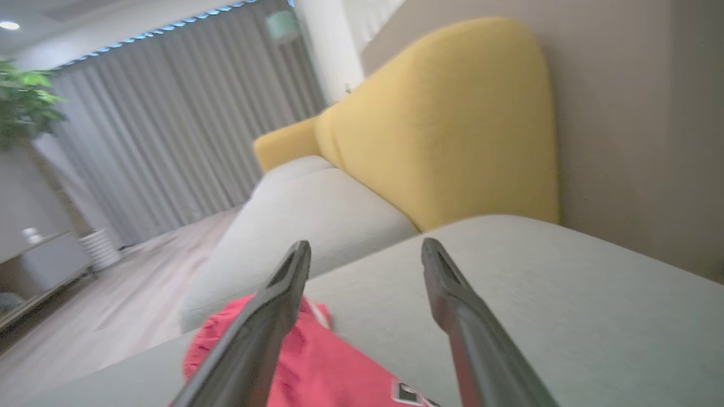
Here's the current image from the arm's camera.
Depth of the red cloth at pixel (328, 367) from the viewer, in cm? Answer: Depth: 19.2 centimetres.
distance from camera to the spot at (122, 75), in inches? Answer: Depth: 110.1 inches.
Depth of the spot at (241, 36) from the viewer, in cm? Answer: It's 295.8 centimetres away.
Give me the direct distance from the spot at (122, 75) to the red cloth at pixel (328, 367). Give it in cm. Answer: I get 396.7 centimetres.
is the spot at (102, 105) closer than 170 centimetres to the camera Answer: Nope.
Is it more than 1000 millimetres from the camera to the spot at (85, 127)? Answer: Yep.
